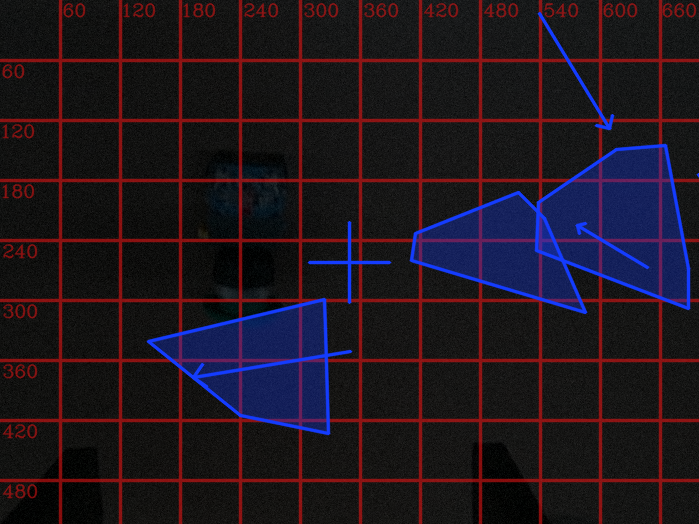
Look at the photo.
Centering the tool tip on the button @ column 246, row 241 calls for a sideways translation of 1.0 inches to the left.
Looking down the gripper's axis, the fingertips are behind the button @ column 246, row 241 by 4.9 inches.
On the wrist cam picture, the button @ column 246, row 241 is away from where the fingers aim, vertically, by 1.5 inches up.
